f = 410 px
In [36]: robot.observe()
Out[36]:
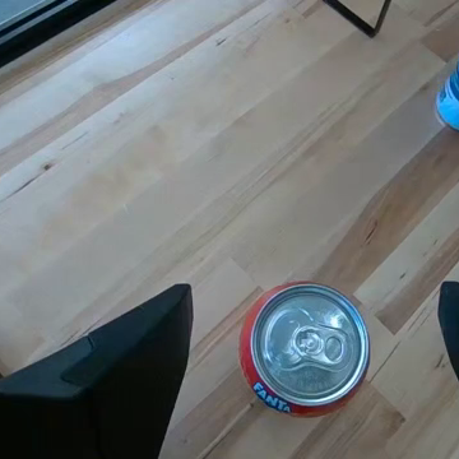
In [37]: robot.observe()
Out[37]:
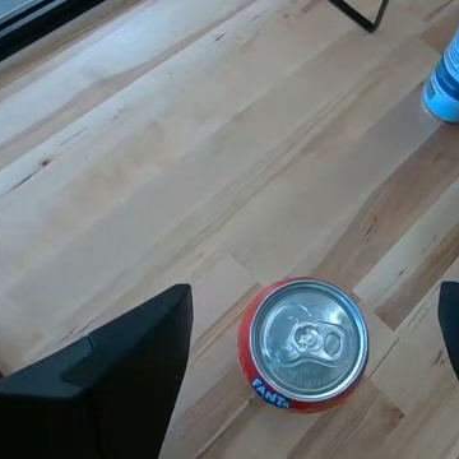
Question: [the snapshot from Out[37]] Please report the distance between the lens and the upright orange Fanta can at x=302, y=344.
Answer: It's 18.6 cm away.

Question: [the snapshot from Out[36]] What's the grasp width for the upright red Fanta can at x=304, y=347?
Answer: I'd say 6.0 cm.

